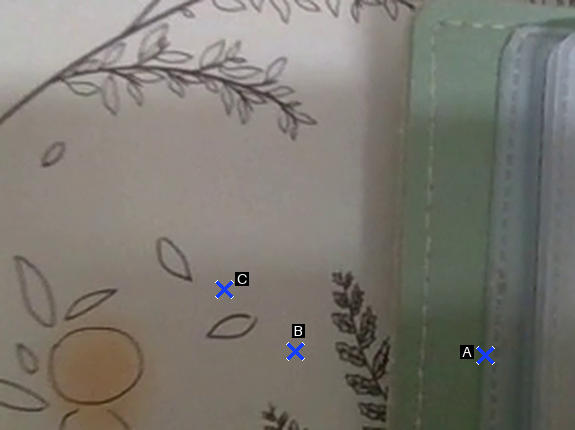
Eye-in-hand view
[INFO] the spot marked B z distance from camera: 11.1 cm
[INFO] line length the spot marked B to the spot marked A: 2.6 cm
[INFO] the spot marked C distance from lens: 11.2 cm
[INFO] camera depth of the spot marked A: 10.8 cm
